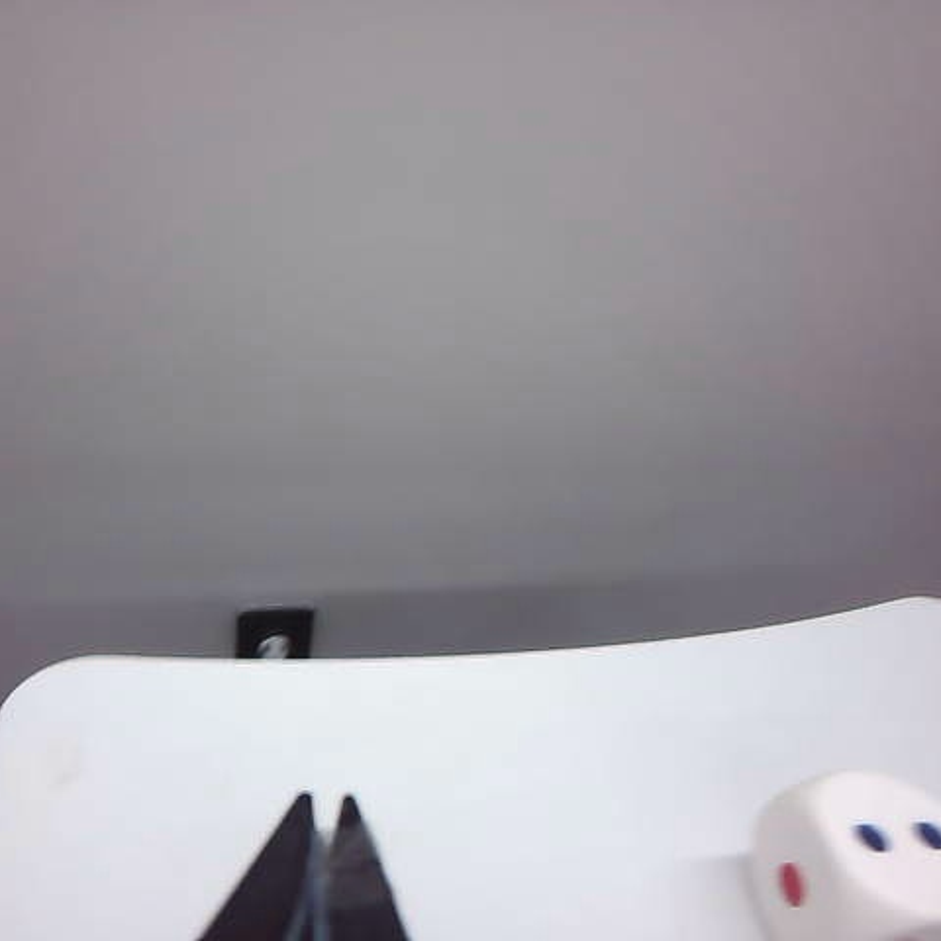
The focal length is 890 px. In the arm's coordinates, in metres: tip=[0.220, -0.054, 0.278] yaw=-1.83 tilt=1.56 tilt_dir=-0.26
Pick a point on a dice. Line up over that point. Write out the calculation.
Dice: at (867, 871)
Where the gripper would land: below the image
Offset right in the image ≈ 0.239 m
Offset up in the image ≈ 0.202 m
Image right, in the arm's axes = (cos(yaw), sin(yaw)) = (cos(-1.83), sin(-1.83)) = (-0.256, -0.967)
Image up, in the arm's axes = (-sin(yaw), cos(yaw)) = (0.967, -0.256)
Move = offset right × image right + offset up × image up = 0.239 × (-0.256, -0.967) + 0.202 × (0.967, -0.256) = (0.134, -0.283) m
Goal = tip + move = (0.220, -0.054) + (0.134, -0.283) = (0.354, -0.337) m
Length of the move = √(0.134² + (-0.283)²) = 0.313 m
Lined up before the move (within 0.02 m)? 0.313 ≥ 0.02, so no
